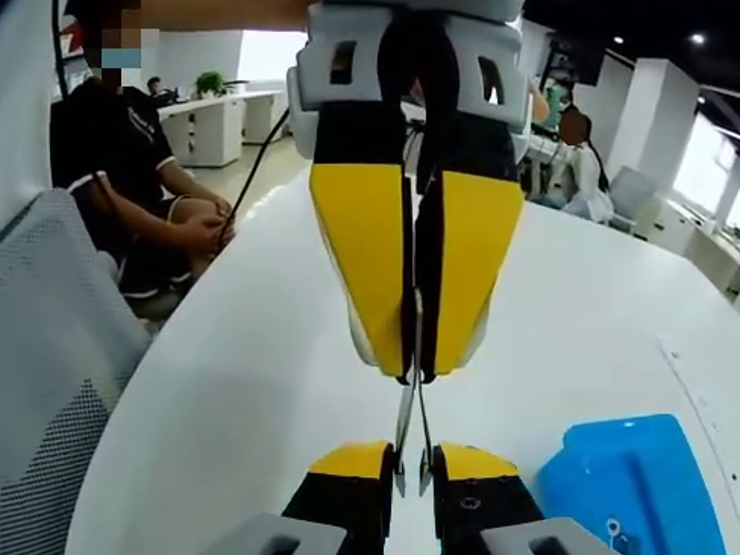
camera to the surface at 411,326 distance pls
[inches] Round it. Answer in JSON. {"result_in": 3}
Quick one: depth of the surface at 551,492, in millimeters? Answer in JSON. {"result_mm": 143}
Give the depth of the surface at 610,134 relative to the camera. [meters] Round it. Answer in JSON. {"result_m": 3.14}
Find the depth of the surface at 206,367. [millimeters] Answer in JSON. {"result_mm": 218}
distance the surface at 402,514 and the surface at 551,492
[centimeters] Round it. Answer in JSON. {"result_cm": 9}
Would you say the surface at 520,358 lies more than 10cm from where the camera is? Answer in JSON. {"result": true}
